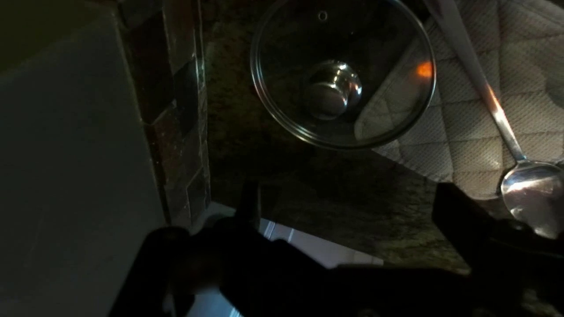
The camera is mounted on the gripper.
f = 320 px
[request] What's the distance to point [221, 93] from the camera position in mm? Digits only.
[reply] 417
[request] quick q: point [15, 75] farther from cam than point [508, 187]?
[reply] No.
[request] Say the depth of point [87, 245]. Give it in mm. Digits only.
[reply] 298
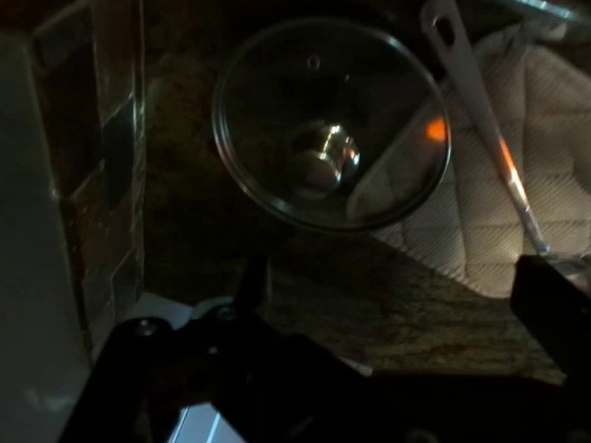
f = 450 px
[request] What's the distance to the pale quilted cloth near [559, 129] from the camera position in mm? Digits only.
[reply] 313
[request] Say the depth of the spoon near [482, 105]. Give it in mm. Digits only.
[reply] 312
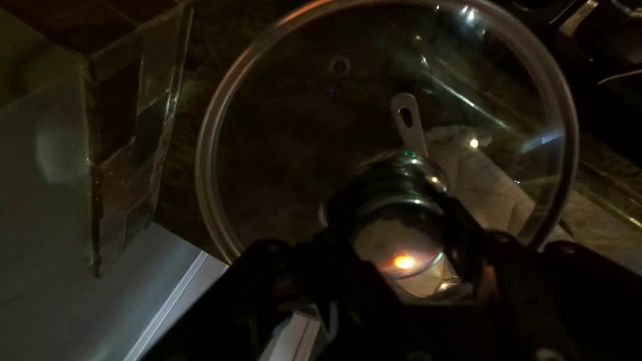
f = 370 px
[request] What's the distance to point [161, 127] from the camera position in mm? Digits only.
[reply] 407
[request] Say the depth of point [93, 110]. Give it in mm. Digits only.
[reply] 276
